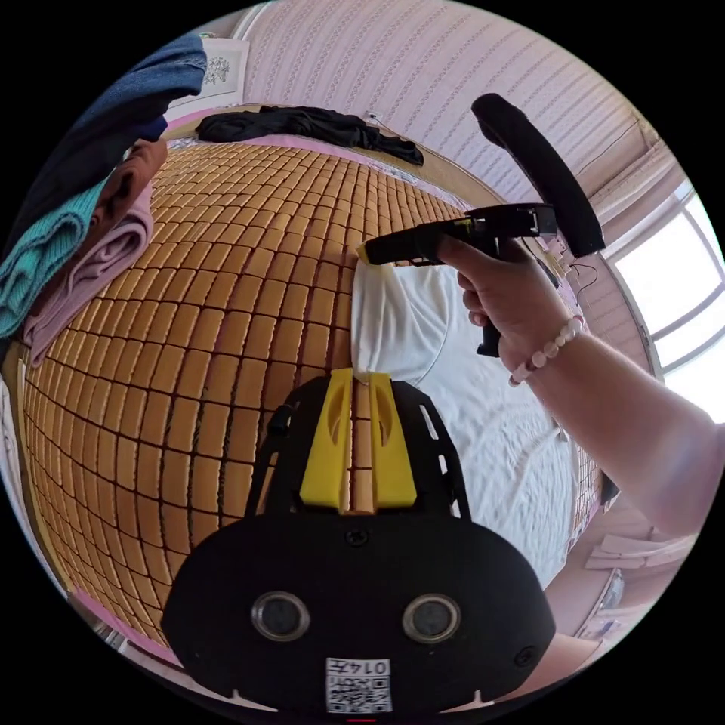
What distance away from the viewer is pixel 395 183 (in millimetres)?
357

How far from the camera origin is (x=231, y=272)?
157 mm

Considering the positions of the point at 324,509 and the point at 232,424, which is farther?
the point at 232,424

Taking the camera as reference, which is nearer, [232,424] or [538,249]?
[232,424]

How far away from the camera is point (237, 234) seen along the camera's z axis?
0.170m

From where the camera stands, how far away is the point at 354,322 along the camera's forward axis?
0.183m

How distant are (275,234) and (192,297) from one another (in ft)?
0.355

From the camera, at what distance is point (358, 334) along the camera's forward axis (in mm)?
181

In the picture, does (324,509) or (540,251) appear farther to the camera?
(540,251)

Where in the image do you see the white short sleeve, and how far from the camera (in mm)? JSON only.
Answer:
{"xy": [453, 377], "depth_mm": 211}

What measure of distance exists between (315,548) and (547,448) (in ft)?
1.229

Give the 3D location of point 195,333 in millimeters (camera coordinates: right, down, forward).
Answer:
(-130, -28, 132)

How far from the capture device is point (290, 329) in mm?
162

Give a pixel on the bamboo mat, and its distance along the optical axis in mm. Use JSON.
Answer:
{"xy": [227, 318], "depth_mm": 145}

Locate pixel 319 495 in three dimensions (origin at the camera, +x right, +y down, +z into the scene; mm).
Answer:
(-15, 39, 60)

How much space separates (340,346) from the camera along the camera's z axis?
0.173 metres

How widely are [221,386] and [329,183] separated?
33.9cm

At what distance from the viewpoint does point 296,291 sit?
0.570 feet

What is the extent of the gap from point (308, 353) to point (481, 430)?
190mm
